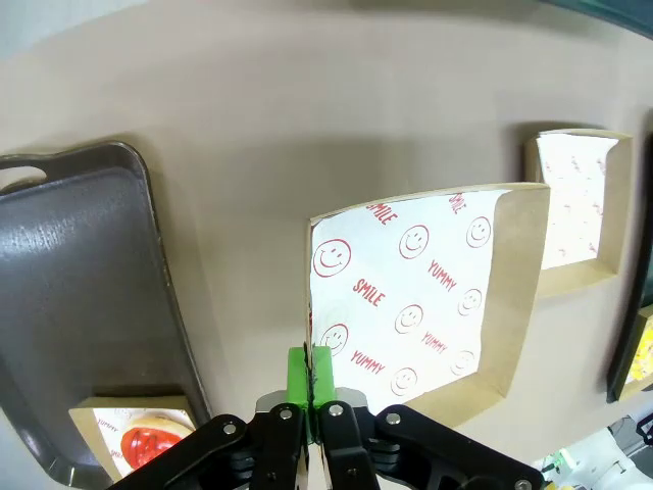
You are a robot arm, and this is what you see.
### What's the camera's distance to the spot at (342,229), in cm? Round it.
I'd estimate 15 cm.

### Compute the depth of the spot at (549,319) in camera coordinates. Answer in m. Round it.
About 0.34 m from the camera.

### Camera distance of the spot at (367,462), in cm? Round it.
The spot at (367,462) sits about 8 cm away.

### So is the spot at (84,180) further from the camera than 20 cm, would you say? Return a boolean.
true

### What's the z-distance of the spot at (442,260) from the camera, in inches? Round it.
7 in from the camera.

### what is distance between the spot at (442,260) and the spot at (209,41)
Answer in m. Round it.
My estimate is 0.21 m.

